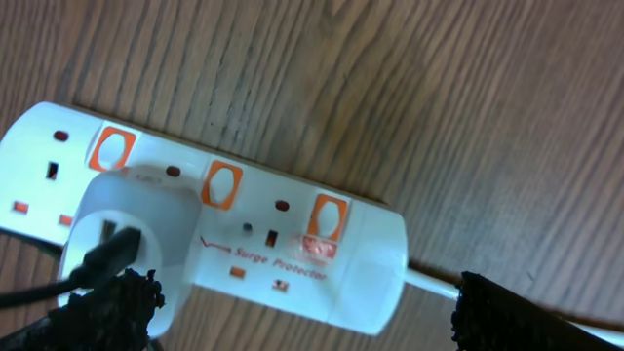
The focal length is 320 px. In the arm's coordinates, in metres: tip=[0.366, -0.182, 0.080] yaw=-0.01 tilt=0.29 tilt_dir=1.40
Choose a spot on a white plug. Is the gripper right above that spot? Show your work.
White plug: pixel (127, 224)
Spot straight below the gripper: (304, 229)
Offset right in the image ≈ -0.066 m
Offset up in the image ≈ 0.013 m
Image right, in the arm's axes = (cos(yaw), sin(yaw)) = (cos(-0.01), sin(-0.01)) = (1.000, -0.010)
Image up, in the arm's axes = (-sin(yaw), cos(yaw)) = (0.010, 1.000)
Move = offset right × image right + offset up × image up = -0.066 × (1.000, -0.010) + 0.013 × (0.010, 1.000) = (-0.066, 0.014) m
Goal = tip + move = (0.366, -0.182) + (-0.066, 0.014) = (0.300, -0.168) m
Distance to move = √((-0.066)² + 0.014²) = 0.067 m
Lined up (within 0.02 m)? 0.067 ≥ 0.02, so no
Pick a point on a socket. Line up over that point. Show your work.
Socket: pixel (244, 234)
Spot straight below the gripper: (304, 229)
Offset right in the image ≈ -0.029 m
Offset up in the image ≈ -0.002 m
Image right, in the arm's axes = (cos(yaw), sin(yaw)) = (cos(-0.01), sin(-0.01)) = (1.000, -0.010)
Image up, in the arm's axes = (-sin(yaw), cos(yaw)) = (0.010, 1.000)
Move = offset right × image right + offset up × image up = -0.029 × (1.000, -0.010) + (-0.002) × (0.010, 1.000) = (-0.029, -0.002) m
Goal = tip + move = (0.366, -0.182) + (-0.029, -0.002) = (0.337, -0.184) m
Distance to move = √((-0.029)² + (-0.002)²) = 0.029 m
Lined up before moving (within 0.02 m)? 0.029 ≥ 0.02, so no
